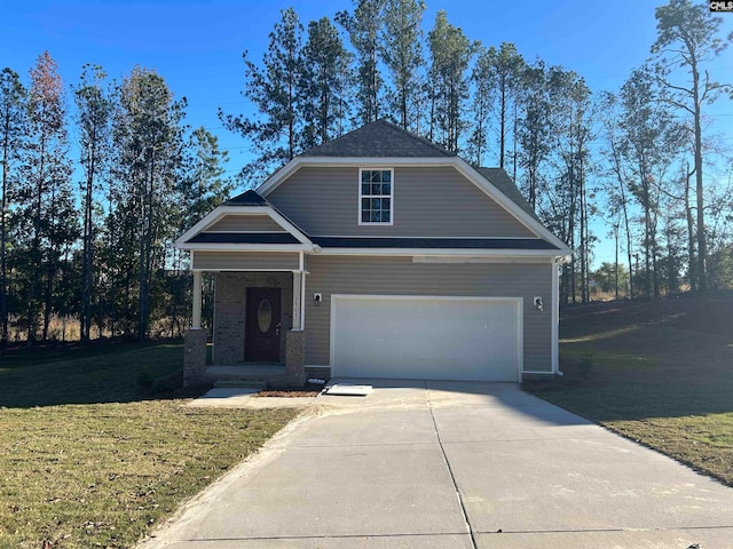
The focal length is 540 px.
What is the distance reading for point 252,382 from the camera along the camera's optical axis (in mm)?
11953

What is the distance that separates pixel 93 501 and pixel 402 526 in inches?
106

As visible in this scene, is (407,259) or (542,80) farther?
(542,80)

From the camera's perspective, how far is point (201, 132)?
28609 millimetres

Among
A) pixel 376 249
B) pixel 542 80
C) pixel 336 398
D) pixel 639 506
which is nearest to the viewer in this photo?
pixel 639 506

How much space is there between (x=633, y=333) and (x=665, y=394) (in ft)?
41.5

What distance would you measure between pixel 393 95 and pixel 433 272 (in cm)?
1843

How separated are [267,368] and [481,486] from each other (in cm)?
855

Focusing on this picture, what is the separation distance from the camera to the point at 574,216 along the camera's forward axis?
107 ft

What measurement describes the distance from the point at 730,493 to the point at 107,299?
1125 inches

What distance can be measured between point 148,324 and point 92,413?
1948 centimetres

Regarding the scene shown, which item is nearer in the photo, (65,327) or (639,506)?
(639,506)

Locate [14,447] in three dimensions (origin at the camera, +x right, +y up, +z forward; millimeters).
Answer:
(-4345, -2141, 6613)

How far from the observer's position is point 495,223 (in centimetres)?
1347

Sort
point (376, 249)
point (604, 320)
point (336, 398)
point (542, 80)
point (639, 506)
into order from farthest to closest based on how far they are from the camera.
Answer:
1. point (542, 80)
2. point (604, 320)
3. point (376, 249)
4. point (336, 398)
5. point (639, 506)

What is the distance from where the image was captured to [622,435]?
289 inches

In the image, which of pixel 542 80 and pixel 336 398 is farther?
pixel 542 80

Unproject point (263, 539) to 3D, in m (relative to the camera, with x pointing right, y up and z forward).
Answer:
(-0.77, -1.98, 4.01)

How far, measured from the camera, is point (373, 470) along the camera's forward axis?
229 inches

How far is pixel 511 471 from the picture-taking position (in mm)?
5684

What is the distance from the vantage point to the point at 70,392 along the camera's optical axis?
1173 cm

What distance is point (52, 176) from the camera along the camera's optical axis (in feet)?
84.3

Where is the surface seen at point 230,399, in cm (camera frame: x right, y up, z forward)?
(-271, -250, 1069)
